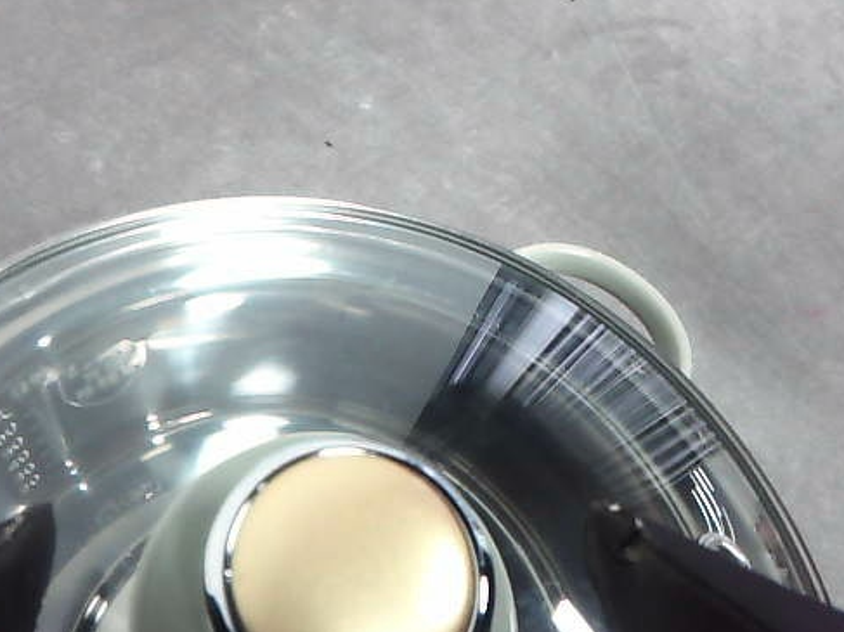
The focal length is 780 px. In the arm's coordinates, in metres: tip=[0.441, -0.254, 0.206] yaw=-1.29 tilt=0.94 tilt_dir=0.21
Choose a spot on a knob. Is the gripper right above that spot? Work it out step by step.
Knob: at (354, 582)
Spot straight below the gripper: (322, 525)
Error right in the picture ≈ 0.004 m
Error up in the picture ≈ -0.011 m
Picture right, in the arm's axes = (cos(yaw), sin(yaw)) = (cos(-1.29), sin(-1.29)) = (0.277, -0.961)
Picture up, in the arm's axes = (-sin(yaw), cos(yaw)) = (0.961, 0.277)
Move = error right × picture right + error up × picture up = 0.004 × (0.277, -0.961) + (-0.011) × (0.961, 0.277) = (-0.009, -0.007) m
Goal = tip + move = (0.441, -0.254) + (-0.009, -0.007) = (0.432, -0.261) m
Length of the move = √((-0.009)² + (-0.007)²) = 0.011 m
Lined up (within 0.02 m)? 0.011 < 0.02, so yes
